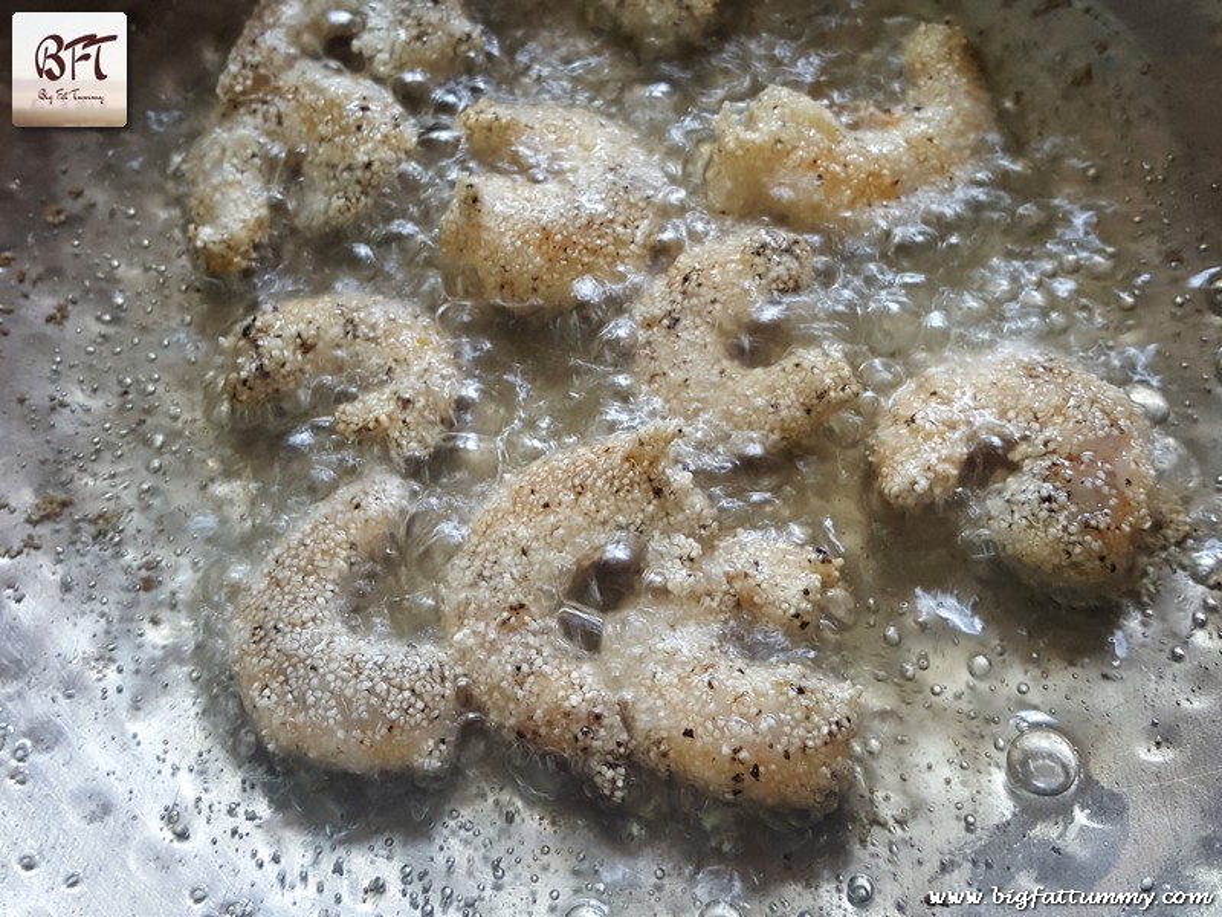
1. how far is the oil bubble at x=1042, y=761 from point x=773, y=749 in real life
About 4.8 centimeters
2. From where this photo was taken, how far away is the oil bubble at x=1042, y=761?
About 28.6 centimeters
3. Estimate how far point x=1114, y=202 lies from point x=385, y=760 in the physical scene.
About 16.4 centimeters
4. So how far away from us is point x=773, y=749 in this picture?
About 27.1 centimeters
5. What's the depth to point x=420, y=434?
About 30.2 centimeters
6. depth from camera for point x=1114, y=202
About 32.3 centimeters
7. What depth does the camera see point x=385, y=760 at?
About 28.1 centimeters
